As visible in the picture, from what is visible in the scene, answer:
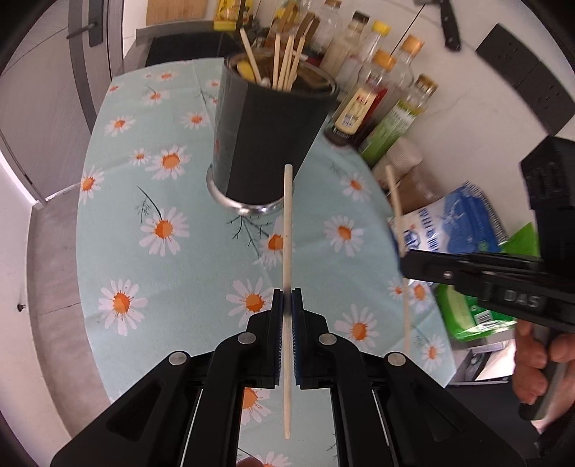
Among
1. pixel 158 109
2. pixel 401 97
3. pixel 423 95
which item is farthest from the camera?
pixel 158 109

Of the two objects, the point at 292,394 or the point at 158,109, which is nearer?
the point at 292,394

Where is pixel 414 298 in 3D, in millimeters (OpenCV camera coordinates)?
(194, 89, 294)

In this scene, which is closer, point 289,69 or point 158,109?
point 289,69

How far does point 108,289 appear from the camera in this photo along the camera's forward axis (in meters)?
0.18

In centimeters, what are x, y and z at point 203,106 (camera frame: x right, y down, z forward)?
(-15.5, -24.4, 32.8)

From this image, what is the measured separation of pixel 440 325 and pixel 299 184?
1.085 feet

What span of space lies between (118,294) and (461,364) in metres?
0.55

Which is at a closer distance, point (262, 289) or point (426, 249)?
point (262, 289)

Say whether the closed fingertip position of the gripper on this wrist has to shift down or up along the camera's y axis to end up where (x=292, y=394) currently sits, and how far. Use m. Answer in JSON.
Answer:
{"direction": "down", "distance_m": 0.129}

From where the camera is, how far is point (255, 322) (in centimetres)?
9.1

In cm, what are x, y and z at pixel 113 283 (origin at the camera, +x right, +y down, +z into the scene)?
(-19.2, 4.7, 18.3)

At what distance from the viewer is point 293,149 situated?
197mm

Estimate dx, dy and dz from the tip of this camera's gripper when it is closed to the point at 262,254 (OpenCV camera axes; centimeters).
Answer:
(-3.0, -1.9, 12.2)

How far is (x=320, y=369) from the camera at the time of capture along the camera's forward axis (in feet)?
0.22

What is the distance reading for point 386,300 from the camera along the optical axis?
0.28 meters

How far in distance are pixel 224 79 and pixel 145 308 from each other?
22.7cm

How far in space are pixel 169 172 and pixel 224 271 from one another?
0.16 metres

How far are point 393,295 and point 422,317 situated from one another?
0.233 feet

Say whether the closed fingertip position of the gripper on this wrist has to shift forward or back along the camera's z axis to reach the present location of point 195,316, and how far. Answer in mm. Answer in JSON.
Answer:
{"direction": "forward", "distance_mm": 72}

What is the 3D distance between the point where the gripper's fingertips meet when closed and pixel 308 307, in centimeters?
12.2

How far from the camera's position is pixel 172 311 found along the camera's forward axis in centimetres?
19.7

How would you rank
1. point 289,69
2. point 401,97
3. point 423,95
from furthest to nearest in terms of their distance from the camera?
point 401,97, point 423,95, point 289,69

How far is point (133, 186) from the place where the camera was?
0.766 ft

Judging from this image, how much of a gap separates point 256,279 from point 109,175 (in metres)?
0.26

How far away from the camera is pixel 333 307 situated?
9.91 inches

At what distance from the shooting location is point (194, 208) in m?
0.25
